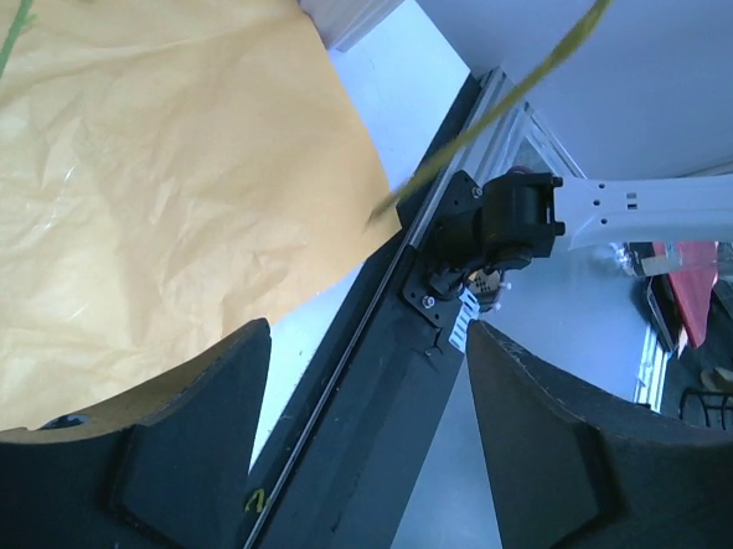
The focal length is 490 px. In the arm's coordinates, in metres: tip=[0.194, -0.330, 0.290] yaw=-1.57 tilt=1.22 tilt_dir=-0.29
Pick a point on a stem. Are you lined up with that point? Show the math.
Stem: at (10, 46)
Spot straight below the gripper: (142, 365)
Error right in the image ~ -0.112 m
Error up in the image ~ 0.218 m
Image right, in the arm's axes = (cos(yaw), sin(yaw)) = (cos(-1.57), sin(-1.57)) = (0.001, -1.000)
Image up, in the arm's axes = (-sin(yaw), cos(yaw)) = (1.000, 0.001)
Move = error right * image right + error up * image up = -0.112 * (0.001, -1.000) + 0.218 * (1.000, 0.001) = (0.218, 0.112) m
Target = tip + move = (0.194, -0.330) + (0.218, 0.112) = (0.412, -0.218) m
Distance to move = sqrt(0.218**2 + 0.112**2) = 0.245 m
Lined up (within 0.02 m)? 0.245 >= 0.02, so no
